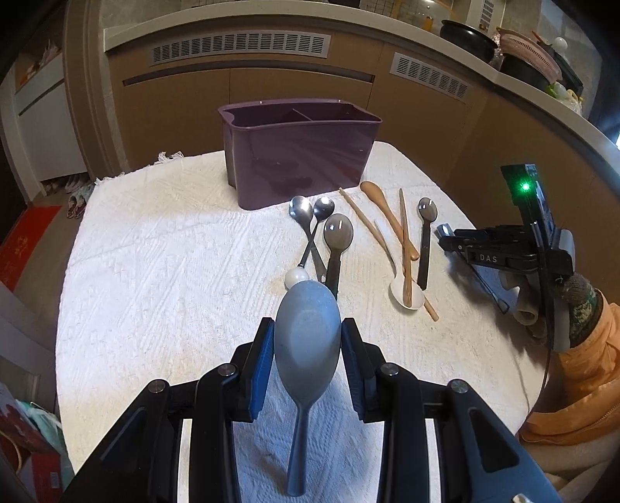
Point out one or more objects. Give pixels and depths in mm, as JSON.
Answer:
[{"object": "grey-blue spoon", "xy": [306, 371], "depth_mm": 99}, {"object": "purple divided caddy", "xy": [302, 154], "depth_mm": 239}]

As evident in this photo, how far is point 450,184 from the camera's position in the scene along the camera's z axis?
2.658 feet

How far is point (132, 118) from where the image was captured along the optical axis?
1.978 feet

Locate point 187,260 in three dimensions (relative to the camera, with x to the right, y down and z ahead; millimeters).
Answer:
(-121, -3, 217)

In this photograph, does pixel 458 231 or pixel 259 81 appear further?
pixel 259 81

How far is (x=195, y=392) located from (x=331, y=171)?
0.277 metres

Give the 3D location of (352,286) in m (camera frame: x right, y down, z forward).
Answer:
(0.042, 0.023, 0.227)

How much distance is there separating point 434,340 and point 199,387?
0.211 meters

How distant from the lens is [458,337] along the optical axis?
8.04 inches

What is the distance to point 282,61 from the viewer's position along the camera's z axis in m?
0.517

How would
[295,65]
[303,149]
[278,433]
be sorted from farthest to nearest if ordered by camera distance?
[295,65]
[303,149]
[278,433]

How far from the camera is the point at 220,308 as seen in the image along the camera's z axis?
19.4 centimetres

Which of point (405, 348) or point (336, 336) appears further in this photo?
point (405, 348)

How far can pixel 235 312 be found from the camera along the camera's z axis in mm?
194

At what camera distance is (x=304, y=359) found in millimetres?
102

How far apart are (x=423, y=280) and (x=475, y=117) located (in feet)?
2.599

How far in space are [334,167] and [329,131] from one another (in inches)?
2.26

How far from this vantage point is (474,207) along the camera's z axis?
70.4 cm
